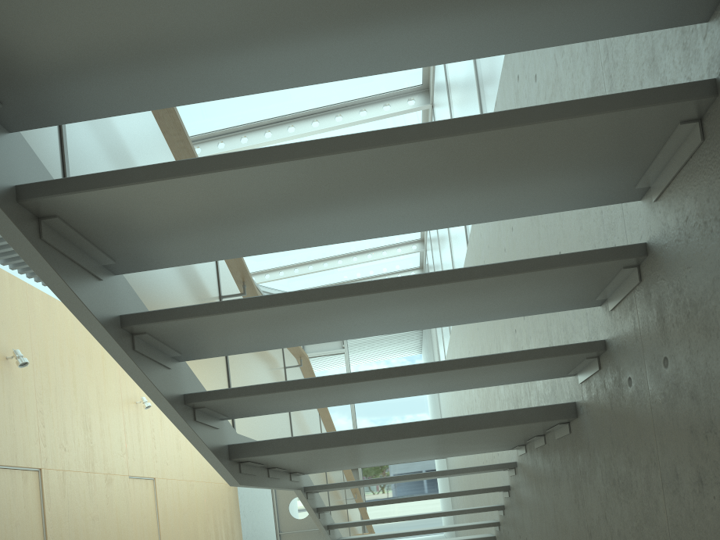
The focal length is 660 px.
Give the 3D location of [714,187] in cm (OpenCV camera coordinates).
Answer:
(76, -17, 153)

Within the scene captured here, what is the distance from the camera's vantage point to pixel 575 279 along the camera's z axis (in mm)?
2042

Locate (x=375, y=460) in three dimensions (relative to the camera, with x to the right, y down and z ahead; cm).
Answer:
(9, 113, 389)

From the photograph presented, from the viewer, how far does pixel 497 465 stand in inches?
175

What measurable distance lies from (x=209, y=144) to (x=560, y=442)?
699 centimetres

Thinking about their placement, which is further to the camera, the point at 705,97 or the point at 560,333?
the point at 560,333

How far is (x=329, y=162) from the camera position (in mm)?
1579

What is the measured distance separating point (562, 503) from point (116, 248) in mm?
2387

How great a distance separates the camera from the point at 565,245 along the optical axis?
2.81 metres

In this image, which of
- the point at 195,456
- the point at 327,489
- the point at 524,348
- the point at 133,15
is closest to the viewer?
the point at 133,15

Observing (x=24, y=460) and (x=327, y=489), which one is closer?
(x=327, y=489)

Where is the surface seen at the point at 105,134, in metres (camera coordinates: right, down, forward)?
(-0.78, -0.39, 2.26)

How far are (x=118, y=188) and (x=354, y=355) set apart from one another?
13.6 metres

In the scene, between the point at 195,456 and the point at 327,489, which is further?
the point at 195,456

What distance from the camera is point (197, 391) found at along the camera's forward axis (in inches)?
101

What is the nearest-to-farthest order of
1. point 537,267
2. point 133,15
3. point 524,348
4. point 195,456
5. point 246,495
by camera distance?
point 133,15 → point 537,267 → point 524,348 → point 195,456 → point 246,495

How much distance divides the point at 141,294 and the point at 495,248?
9.55 feet

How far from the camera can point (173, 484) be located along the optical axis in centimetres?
1051

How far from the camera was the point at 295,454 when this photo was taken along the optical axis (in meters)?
2.90

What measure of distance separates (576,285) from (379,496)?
1271cm

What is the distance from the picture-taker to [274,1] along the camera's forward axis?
137 cm

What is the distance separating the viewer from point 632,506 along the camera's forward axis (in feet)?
6.88

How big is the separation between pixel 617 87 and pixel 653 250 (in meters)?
0.52
